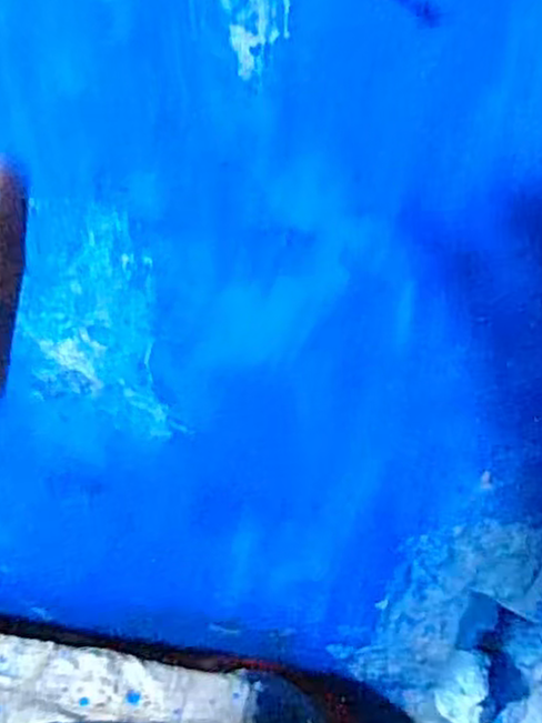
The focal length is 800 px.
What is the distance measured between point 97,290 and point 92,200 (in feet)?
0.200

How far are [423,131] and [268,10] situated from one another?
8.6 centimetres

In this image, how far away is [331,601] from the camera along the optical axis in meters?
0.694

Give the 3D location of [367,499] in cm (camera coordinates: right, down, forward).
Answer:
(7.1, 10.2, 58.4)

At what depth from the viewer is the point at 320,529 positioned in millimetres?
624

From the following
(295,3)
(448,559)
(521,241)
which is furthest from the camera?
(448,559)

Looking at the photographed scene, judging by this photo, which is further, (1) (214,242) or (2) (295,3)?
(1) (214,242)

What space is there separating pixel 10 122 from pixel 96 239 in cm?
7.3

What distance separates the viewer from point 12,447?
613mm

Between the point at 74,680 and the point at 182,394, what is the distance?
0.985 ft

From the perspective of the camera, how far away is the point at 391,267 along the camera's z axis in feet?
1.395

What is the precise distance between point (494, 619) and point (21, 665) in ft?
1.386

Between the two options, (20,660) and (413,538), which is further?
(20,660)

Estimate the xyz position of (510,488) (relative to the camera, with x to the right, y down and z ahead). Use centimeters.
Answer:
(16.0, 8.5, 53.3)

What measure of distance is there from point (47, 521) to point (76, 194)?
36.6 centimetres

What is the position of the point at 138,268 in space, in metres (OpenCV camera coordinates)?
(-0.075, -0.052, 0.453)

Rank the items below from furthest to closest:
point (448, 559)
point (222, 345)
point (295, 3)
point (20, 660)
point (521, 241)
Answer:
point (20, 660), point (448, 559), point (222, 345), point (521, 241), point (295, 3)

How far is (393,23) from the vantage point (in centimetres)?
34.1

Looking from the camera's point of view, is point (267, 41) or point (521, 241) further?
point (521, 241)

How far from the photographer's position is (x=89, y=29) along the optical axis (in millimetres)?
370

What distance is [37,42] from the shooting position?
37.8cm

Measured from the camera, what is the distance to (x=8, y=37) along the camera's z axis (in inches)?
14.85

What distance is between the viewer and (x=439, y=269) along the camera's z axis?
1.380ft
